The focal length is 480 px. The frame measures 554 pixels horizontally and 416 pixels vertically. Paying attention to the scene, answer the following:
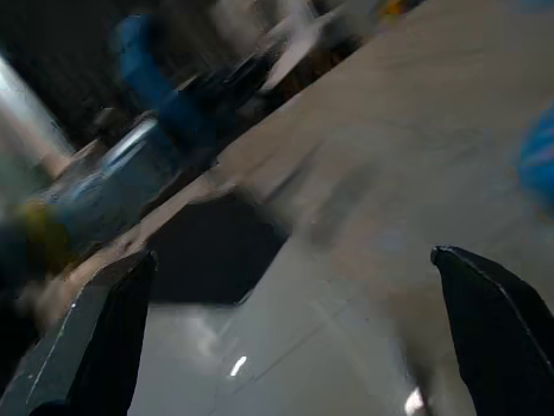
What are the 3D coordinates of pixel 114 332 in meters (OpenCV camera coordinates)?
(-0.028, 0.021, 0.083)

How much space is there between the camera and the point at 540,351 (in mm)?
75

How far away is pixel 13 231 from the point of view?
35.1 centimetres

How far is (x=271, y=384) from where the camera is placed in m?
0.26

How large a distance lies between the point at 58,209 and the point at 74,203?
0.041ft

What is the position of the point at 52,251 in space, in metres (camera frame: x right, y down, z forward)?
(-0.176, 0.034, 0.368)

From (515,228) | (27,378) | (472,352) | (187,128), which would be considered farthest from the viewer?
(187,128)

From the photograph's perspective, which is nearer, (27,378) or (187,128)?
(27,378)

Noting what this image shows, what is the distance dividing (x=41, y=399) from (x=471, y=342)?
7.5 centimetres

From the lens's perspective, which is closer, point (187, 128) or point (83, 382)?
point (83, 382)

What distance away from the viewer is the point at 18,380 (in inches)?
2.66

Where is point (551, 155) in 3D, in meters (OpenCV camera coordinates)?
(0.136, -0.027, 0.241)

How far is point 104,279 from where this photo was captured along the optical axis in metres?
0.09

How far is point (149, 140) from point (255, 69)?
12.3cm

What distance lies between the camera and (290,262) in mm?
338

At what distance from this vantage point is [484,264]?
9.7 centimetres

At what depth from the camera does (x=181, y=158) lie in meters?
0.42

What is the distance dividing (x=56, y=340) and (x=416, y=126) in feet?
1.17

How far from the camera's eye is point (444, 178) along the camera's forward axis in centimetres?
30.4

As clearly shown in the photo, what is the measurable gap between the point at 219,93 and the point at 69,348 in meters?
0.38

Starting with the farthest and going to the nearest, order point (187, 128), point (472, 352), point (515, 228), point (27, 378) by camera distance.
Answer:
point (187, 128)
point (515, 228)
point (472, 352)
point (27, 378)

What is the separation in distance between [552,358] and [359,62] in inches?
23.38

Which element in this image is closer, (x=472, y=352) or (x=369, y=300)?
(x=472, y=352)
